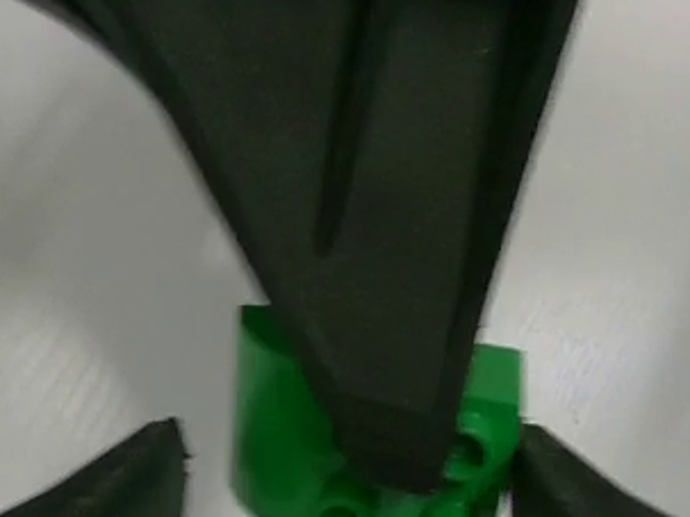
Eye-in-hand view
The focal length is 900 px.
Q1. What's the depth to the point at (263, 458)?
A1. In this image, the depth of the point at (263, 458) is roughly 14 centimeters.

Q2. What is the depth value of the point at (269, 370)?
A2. From where the picture was taken, the point at (269, 370) is about 14 centimeters away.

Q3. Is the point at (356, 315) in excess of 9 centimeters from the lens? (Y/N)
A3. Y

